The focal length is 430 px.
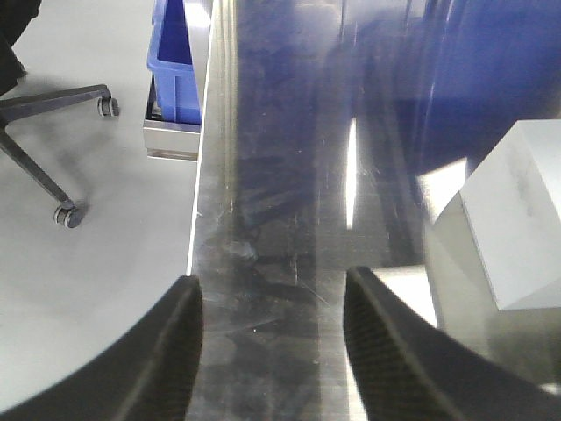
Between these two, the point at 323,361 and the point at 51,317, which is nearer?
the point at 323,361

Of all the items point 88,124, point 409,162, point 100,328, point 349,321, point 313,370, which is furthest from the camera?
point 88,124

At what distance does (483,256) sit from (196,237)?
0.602ft

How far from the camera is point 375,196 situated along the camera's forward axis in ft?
0.992

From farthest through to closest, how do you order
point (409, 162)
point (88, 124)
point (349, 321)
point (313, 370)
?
point (88, 124)
point (409, 162)
point (313, 370)
point (349, 321)

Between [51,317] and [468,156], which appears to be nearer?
[468,156]

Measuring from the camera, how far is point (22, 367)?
0.926m

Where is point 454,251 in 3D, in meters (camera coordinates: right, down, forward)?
(0.118, 0.038, 0.281)

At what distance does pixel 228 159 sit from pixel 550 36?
1.072ft

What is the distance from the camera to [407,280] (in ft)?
0.886

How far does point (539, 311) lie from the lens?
26.1cm

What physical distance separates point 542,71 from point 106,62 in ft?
4.450

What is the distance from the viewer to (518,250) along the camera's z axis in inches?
9.74

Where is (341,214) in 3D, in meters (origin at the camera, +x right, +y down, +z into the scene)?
(0.048, 0.015, 0.294)

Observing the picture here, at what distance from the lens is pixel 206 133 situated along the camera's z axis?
1.077 ft

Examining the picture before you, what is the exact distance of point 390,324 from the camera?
0.087 meters

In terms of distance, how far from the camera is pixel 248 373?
0.239m

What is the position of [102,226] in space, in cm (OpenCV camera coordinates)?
(-43.2, 8.9, 111.4)

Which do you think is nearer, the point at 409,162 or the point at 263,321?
the point at 263,321

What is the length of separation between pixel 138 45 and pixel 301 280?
142.9cm

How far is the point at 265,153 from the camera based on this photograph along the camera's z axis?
31.9 centimetres

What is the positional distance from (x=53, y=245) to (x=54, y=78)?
1.972 ft
